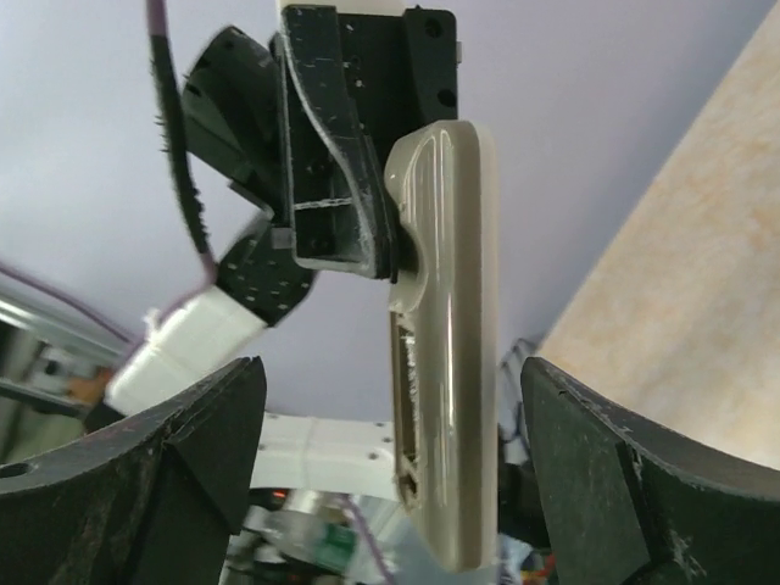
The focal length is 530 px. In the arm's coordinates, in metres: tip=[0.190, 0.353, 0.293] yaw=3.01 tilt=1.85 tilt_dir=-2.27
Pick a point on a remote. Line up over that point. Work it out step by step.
Remote: pixel (449, 306)
Spot straight below the gripper: (418, 383)
Offset right in the picture ≈ 0.025 m
Offset up in the picture ≈ -0.005 m (measured parallel to the ground, though from here the point appears above the landing spot)
Picture right, in the arm's axes = (cos(yaw), sin(yaw)) = (cos(3.01), sin(3.01)) = (-0.991, 0.131)
Picture up, in the arm's axes = (-sin(yaw), cos(yaw)) = (-0.131, -0.991)
Move = offset right * picture right + offset up * picture up = 0.025 * (-0.991, 0.131) + (-0.005) * (-0.131, -0.991) = (-0.024, 0.008) m
Target = tip + move = (0.190, 0.353) + (-0.024, 0.008) = (0.166, 0.361) m
Length of the move = sqrt((-0.024)^2 + 0.008^2) = 0.025 m
Lined up before moving (within 0.02 m)? 0.025 >= 0.02, so no
